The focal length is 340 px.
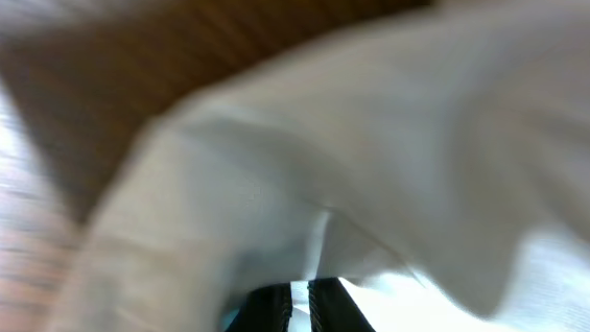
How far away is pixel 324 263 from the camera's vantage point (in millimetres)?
92

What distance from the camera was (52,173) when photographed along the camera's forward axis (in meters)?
0.06

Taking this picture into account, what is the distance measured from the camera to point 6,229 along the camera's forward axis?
0.07 m

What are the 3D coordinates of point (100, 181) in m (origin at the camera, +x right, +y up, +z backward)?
(-0.038, -0.003, -0.067)

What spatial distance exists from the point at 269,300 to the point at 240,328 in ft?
0.04

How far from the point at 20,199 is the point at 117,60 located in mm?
34

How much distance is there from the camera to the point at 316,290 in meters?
0.08

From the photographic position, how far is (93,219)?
71 mm

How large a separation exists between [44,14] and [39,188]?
0.03 meters

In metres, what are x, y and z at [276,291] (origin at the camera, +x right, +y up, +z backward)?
(-0.004, -0.028, -0.076)

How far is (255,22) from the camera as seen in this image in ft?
0.19

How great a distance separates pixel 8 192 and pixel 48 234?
12 millimetres

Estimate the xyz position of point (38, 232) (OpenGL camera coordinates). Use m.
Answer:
(-0.052, -0.013, -0.068)

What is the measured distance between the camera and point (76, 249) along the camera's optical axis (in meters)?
0.07

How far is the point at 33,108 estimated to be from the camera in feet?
0.18

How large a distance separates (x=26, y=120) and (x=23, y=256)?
33 millimetres

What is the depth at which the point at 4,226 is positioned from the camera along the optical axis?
65mm
